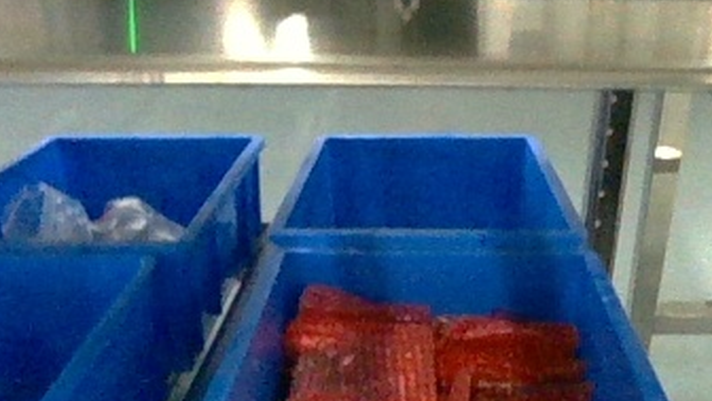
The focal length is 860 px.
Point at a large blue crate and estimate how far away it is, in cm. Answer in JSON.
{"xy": [365, 189], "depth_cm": 135.2}
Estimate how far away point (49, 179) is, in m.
1.28
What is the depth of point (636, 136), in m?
1.15
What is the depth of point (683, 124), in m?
1.10
